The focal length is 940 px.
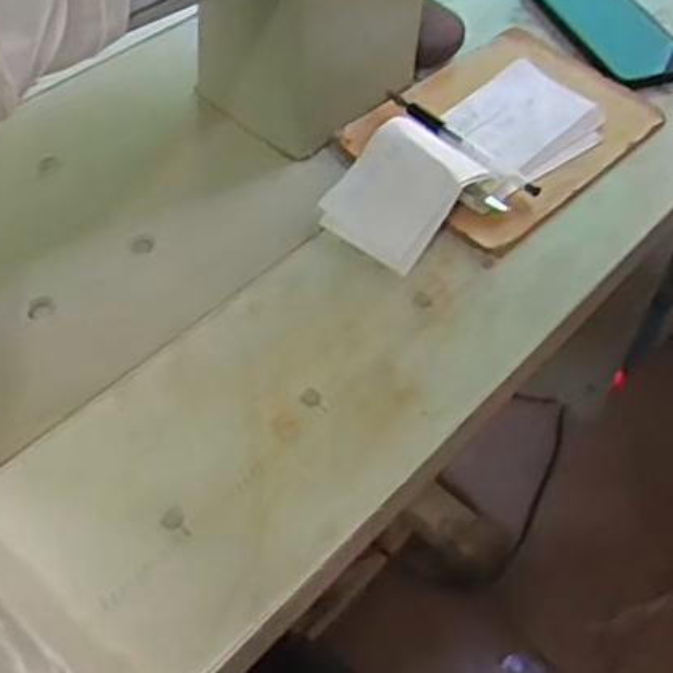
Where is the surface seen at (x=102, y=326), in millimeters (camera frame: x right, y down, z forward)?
(-136, -6, 541)

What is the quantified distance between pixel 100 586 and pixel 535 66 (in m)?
0.47

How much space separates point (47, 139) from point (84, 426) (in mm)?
242

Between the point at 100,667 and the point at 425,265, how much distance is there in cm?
29.1

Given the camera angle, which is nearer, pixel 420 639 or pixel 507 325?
pixel 507 325

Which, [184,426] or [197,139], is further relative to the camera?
[197,139]

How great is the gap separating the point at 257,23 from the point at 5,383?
26.3cm

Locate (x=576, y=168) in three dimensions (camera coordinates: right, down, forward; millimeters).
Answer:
(164, -115, 635)

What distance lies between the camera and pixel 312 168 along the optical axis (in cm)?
63.3

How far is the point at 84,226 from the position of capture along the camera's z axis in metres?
0.59

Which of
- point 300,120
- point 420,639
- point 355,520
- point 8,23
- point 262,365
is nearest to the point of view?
point 8,23

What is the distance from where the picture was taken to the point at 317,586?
18.91 inches

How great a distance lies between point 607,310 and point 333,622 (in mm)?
573

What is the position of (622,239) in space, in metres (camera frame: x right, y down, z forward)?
(0.182, -0.063, 0.602)

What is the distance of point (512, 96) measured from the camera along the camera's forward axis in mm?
672

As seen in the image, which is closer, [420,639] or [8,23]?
[8,23]

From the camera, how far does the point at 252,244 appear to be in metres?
0.59

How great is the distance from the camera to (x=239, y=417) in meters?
0.51

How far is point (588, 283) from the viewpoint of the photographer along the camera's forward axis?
581 millimetres

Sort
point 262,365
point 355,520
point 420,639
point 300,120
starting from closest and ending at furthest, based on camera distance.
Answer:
1. point 355,520
2. point 262,365
3. point 300,120
4. point 420,639

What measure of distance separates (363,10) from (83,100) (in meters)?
0.22

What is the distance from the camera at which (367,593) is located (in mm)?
1235

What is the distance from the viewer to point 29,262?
22.24 inches
